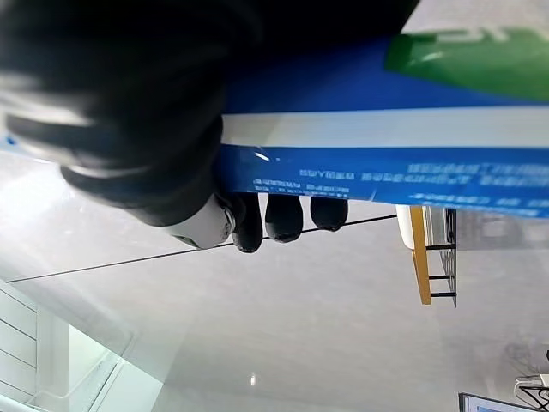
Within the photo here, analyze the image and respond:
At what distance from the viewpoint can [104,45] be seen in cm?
5.1

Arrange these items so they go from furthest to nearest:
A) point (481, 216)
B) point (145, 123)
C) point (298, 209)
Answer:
point (481, 216) → point (298, 209) → point (145, 123)

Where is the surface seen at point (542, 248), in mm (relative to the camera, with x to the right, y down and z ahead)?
(477, 50, 452)

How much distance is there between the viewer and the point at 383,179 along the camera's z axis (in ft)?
0.230

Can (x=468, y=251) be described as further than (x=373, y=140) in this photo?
Yes

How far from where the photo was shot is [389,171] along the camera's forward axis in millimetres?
68

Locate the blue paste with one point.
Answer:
[385,145]

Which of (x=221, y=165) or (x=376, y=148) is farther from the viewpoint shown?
(x=221, y=165)

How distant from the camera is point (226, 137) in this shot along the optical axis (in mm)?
85

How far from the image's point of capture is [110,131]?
0.201ft

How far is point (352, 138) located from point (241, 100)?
34 millimetres

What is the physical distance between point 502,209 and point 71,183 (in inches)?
4.19

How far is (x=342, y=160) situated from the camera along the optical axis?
0.236ft

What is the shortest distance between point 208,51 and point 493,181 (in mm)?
72

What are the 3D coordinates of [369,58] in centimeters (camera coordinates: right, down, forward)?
(2.7, -4.0, 6.8)

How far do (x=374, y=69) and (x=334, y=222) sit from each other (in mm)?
66

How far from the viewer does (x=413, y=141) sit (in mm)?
62

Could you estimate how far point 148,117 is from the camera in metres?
0.062
